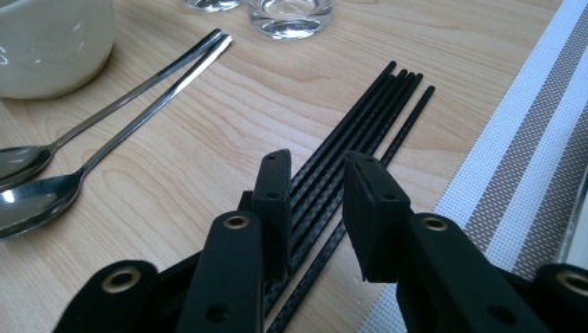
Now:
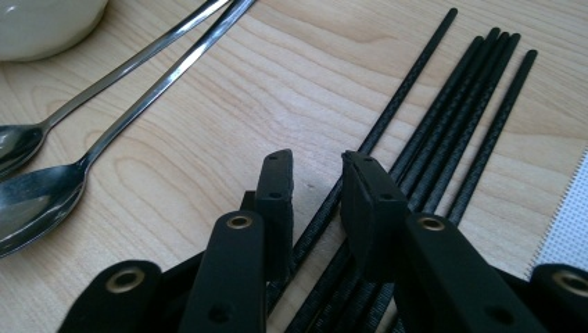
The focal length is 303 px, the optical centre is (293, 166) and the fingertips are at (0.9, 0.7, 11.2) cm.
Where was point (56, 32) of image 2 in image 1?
[68, 77]
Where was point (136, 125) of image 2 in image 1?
[123, 145]
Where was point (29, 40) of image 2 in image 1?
[48, 83]
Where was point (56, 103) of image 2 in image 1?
[63, 130]
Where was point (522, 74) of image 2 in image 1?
[421, 103]
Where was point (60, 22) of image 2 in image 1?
[71, 70]
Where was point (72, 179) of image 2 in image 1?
[70, 185]
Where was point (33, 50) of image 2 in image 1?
[50, 90]
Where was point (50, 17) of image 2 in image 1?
[64, 66]
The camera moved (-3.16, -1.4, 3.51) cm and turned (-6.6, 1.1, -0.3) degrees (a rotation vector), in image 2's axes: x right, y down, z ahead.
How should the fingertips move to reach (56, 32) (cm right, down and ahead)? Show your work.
Same point in image 1: (68, 77)
Lens distortion: small
Corrected for the turn = (68, 77) rotated by (6.6, -1.1, 0.3) degrees = (50, 35)
Disparity in x = 50 − 56 = -6 px, too small to triangulate
Depth ≈ 13.9 cm
Right of the camera = (x − centre x) × depth / focal length = (56 − 293) × 13.9 / 303 = -10.9 cm
Down from the camera = (y − centre y) × depth / focal length = (32 − 166) × 13.9 / 303 = -6.1 cm
Offset = (right, down, depth) − fingertips = (-10.9, -6.1, 13.9) − (0.9, 0.7, 11.2) = (-11.8, -6.8, 2.7) cm
Is that point where the fingertips would close? no
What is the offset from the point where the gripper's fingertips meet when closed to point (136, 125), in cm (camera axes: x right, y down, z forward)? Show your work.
Same point in image 1: (123, 145)
Lens distortion: small
Corrected for the turn = (123, 145) rotated by (6.6, -1.1, 0.3) degrees = (113, 108)
Disparity in x = 113 − 136 = -23 px
Pixels from centre = 113 − 293 = -180 px
Depth = (focal length × move right − pixels from centre × move ahead) / disparity = (303 × (-3.16) − (-180) × 3.51) / (-23) = (-957.48 − (-631.8)) / (-23) = -325.68 / (-23) = 14.2 cm
Right of the camera = (x − centre x) × depth / focal length = (136 − 293) × 14.2 / 303 = -7.4 cm
Down from the camera = (y − centre y) × depth / focal length = (125 − 166) × 14.2 / 303 = -1.9 cm
Offset = (right, down, depth) − fingertips = (-7.4, -1.9, 14.2) − (0.9, 0.7, 11.2) = (-8.3, -2.6, 3.0) cm
Is that point where the fingertips would close? no
